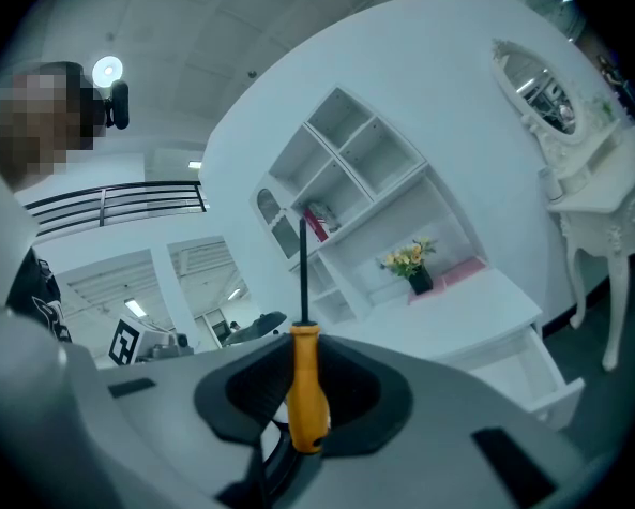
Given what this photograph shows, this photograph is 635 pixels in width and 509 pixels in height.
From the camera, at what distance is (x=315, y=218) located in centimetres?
99.5

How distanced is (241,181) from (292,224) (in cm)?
112.4

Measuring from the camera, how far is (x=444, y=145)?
610 mm

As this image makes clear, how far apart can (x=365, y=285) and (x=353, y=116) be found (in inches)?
44.78

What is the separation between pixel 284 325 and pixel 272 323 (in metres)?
0.113

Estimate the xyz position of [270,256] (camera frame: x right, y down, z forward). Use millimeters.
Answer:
(-476, 21, 1590)

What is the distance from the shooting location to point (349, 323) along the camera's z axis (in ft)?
3.309

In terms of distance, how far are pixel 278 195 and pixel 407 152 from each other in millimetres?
798

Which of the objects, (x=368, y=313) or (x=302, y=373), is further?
(x=368, y=313)

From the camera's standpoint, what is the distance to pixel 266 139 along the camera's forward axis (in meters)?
1.300

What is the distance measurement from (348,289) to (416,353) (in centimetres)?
56.4

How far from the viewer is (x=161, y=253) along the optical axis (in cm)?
143.9

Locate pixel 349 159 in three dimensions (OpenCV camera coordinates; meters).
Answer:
(0.186, -0.546, 0.846)

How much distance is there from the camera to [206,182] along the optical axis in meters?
2.179

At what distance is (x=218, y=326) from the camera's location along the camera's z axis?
5.788 m

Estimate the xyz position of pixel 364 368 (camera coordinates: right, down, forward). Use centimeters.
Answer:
(2.3, 5.3, 6.5)

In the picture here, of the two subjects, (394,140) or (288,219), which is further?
(288,219)

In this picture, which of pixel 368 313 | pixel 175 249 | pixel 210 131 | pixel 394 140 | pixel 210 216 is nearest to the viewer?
pixel 394 140

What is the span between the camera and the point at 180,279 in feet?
8.276

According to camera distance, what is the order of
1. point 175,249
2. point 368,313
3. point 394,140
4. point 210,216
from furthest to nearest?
1. point 210,216
2. point 175,249
3. point 368,313
4. point 394,140

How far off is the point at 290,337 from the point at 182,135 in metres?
4.498

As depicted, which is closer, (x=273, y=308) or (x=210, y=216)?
(x=273, y=308)

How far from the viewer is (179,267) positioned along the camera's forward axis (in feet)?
7.567
